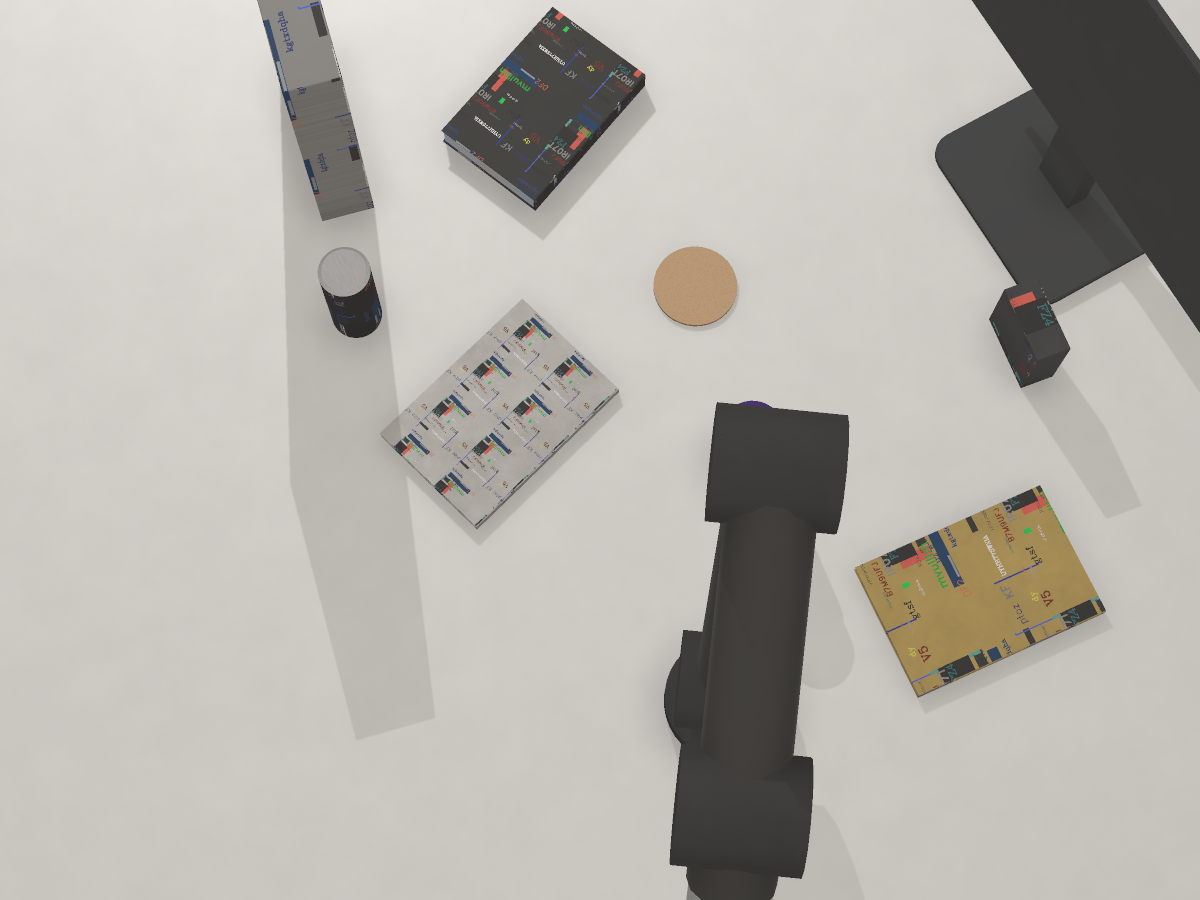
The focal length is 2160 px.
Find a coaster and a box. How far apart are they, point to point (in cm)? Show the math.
Coaster: at (695, 286), depth ≈ 230.2 cm
Box: at (317, 104), depth ≈ 206.6 cm
Offset in the image plane ≈ 40.3 cm
Depth offset = 230.2 - 206.6 = 23.6 cm
Total distance = sqrt(offset in the image plane^2 + depth offset^2) = sqrt(40.3^2 + 23.6^2) = 46.7 cm
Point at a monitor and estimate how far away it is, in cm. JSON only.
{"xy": [1104, 135], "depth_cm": 212.2}
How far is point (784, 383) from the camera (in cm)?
227.6
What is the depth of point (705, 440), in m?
2.26
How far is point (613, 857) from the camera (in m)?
2.14
